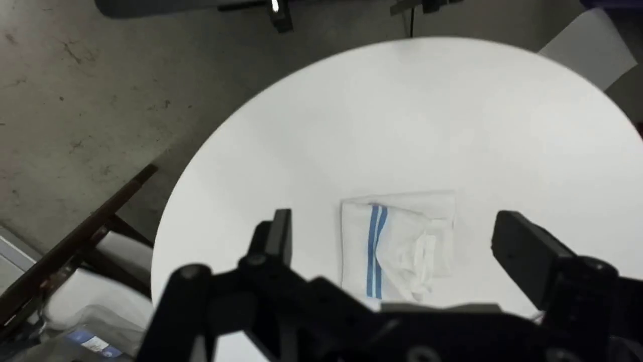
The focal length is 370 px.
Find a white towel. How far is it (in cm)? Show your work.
Position in the image: (356, 241)
Opposite edges: (341, 250), (452, 250)
Span in the image = 452 − 341 = 111 px
Actual span ≈ 18.9 cm
Depth = focal length × actual span / span in the image = 370 × 18.9 / 111 = 63.0 cm
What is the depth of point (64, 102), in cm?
127.5
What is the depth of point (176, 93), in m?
1.27
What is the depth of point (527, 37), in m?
1.27
